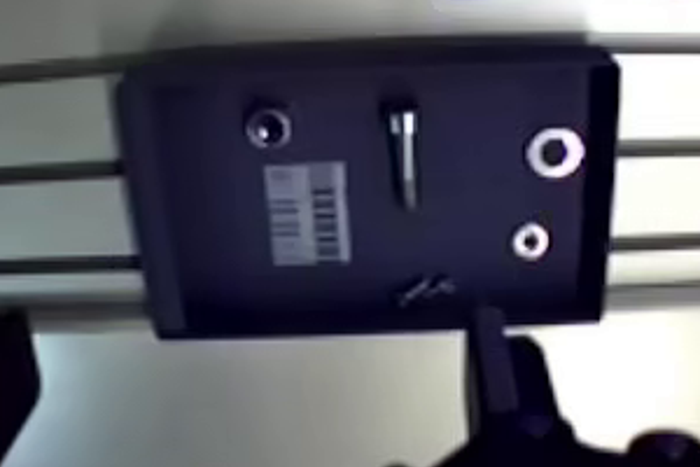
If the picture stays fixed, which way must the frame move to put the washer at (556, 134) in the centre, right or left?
right

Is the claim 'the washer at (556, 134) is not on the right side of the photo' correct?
no

